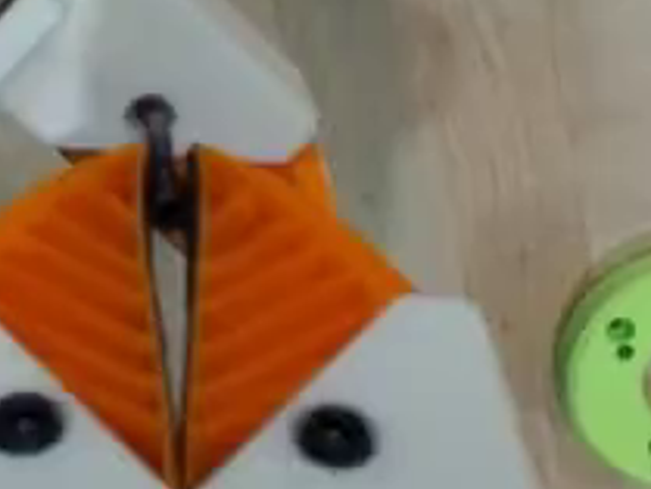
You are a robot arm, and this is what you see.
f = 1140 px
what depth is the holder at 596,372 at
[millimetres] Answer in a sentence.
As far as I can tell, the holder at 596,372 is 432 mm from the camera.
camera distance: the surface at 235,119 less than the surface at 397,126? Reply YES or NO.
YES
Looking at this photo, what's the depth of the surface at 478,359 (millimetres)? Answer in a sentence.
The surface at 478,359 has a depth from the camera of 158 mm.
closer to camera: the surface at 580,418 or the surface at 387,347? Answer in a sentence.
Of the surface at 580,418 and the surface at 387,347, the shallower in depth is the surface at 387,347.
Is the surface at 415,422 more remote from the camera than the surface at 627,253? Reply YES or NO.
NO
